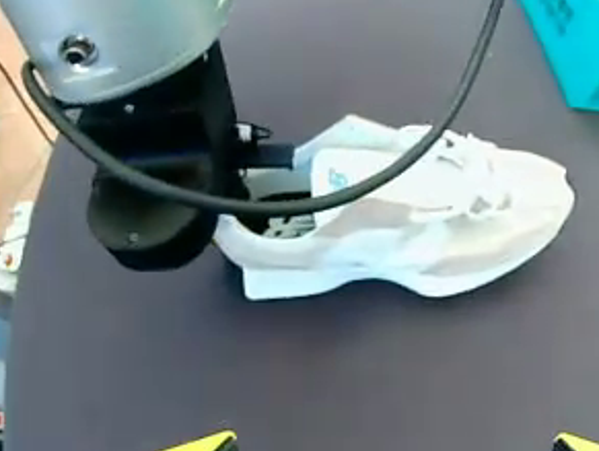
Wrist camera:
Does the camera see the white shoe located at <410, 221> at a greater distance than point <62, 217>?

nope

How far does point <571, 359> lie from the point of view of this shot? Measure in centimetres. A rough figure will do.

30 centimetres

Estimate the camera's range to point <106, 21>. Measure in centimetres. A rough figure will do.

13 centimetres

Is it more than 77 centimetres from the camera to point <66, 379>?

nope

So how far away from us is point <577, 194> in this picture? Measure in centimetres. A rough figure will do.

38 centimetres

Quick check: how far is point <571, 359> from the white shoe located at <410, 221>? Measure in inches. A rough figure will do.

7 inches

